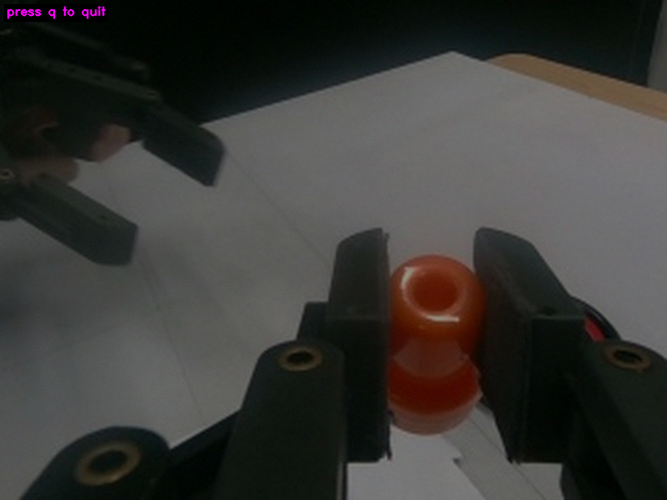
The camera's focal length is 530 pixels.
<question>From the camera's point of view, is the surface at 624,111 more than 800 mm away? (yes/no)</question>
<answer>No.</answer>
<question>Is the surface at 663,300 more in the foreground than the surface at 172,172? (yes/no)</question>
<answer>Yes.</answer>
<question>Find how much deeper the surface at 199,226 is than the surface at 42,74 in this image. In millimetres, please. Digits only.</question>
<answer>127</answer>
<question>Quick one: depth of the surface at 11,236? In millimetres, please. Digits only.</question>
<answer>386</answer>
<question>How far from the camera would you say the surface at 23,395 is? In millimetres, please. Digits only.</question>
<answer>262</answer>
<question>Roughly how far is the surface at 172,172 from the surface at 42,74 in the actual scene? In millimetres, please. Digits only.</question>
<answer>198</answer>
